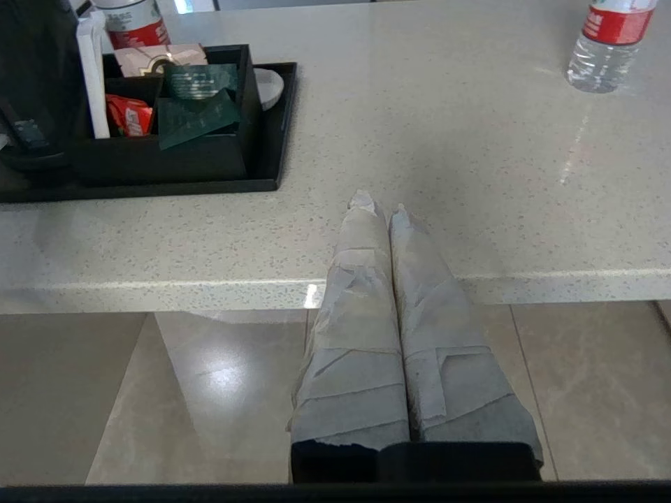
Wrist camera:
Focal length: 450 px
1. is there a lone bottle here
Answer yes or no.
Yes
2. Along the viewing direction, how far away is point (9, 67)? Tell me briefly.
The camera is 0.374 m from point (9, 67).
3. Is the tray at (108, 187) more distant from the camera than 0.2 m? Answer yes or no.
Yes
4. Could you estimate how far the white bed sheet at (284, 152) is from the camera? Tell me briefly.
No white bed sheet in view, so I can't say.
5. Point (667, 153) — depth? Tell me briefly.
It's 0.395 m away.
